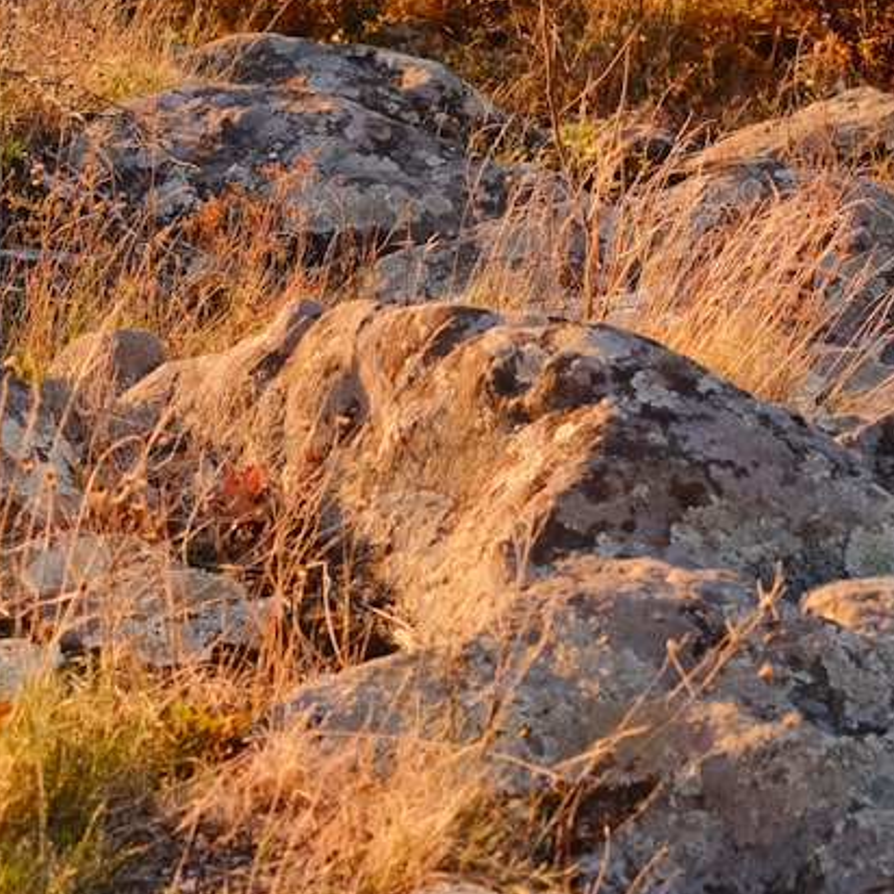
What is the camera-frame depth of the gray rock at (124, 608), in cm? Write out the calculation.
Opposite edges: (6, 568), (270, 620)
Physical span parallel to the image plane: about 33.2 cm
Apparent span = sqrt((270 - 6)^2 + (620 - 568)^2) = 269 px
Focal length: about 1830 px
Distance from the camera = focal length * physical span / apparent span = 1830 * 33.2 / 269 = 225.9 cm
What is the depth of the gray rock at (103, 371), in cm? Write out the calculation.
Opposite edges: (54, 415), (154, 331)
Physical span parallel to the image plane: about 21.5 cm
Apparent span = sqrt((154 - 54)^2 + (415 - 331)^2) = 131 px
Distance from the camera = focal length * physical span / apparent span = 1830 * 21.5 / 131 = 300.3 cm
